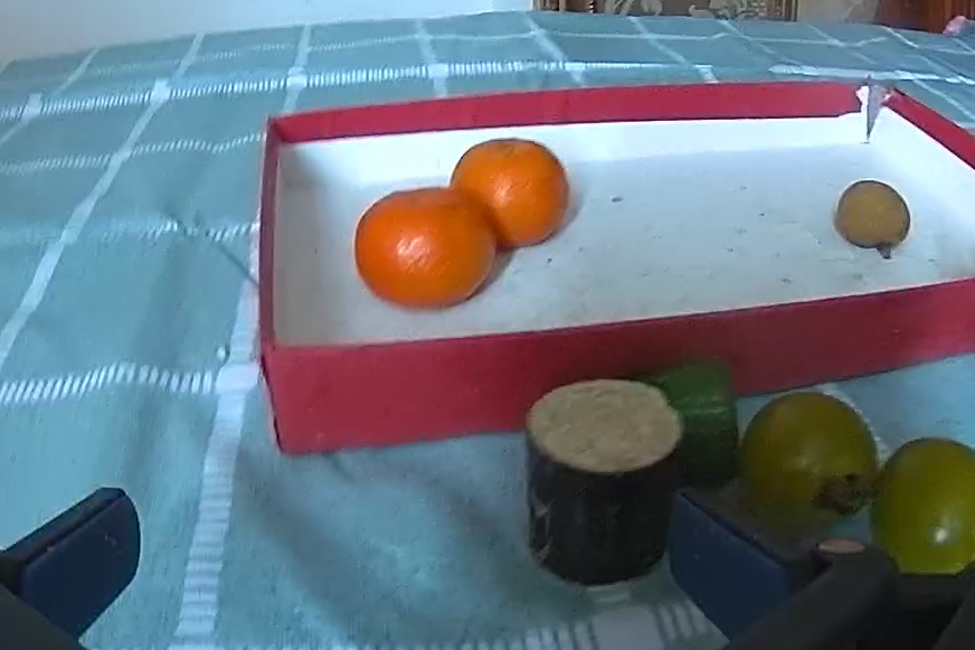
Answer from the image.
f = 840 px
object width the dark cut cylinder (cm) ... 3.2
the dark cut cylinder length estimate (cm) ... 4.5
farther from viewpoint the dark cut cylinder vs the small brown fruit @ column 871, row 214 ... small brown fruit
